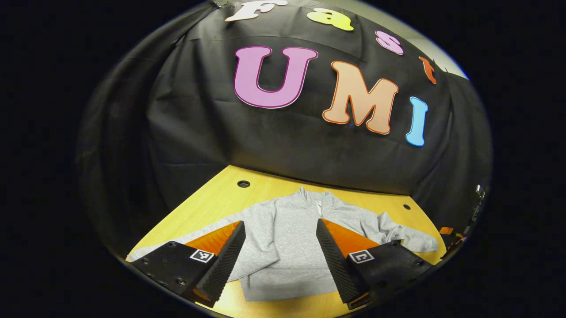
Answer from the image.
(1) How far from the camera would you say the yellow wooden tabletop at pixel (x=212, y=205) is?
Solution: About 0.380 meters.
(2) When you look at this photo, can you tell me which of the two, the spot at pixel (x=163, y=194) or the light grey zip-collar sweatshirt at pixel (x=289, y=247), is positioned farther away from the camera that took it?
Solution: Probably the spot at pixel (x=163, y=194).
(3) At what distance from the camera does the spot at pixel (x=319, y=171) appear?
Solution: Around 0.585 meters.
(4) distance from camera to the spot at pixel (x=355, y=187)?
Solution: Roughly 0.592 meters from the viewpoint.
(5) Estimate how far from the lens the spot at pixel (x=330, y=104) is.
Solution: I'd say 0.469 meters.
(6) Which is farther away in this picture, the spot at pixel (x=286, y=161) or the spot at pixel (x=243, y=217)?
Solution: The spot at pixel (x=286, y=161) is farther.
